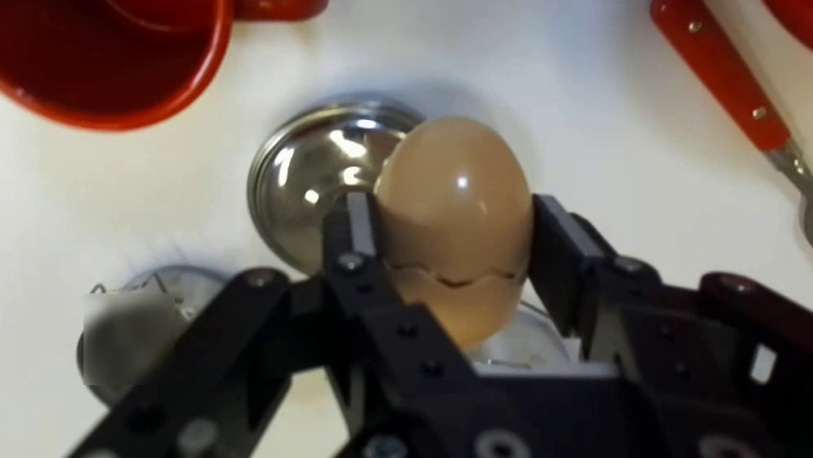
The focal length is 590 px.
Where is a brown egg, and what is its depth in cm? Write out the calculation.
Pixel: (452, 189)
Edges: (442, 118), (475, 342)
Apparent size = sqrt((475 - 442)^2 + (342 - 118)^2) = 226 px
Real size: about 6.2 cm
Depth = focal length * real size / apparent size = 590 * 6.2 / 226 = 16.2 cm
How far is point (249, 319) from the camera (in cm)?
10.7
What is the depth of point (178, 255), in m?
0.326
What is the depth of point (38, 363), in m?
0.379
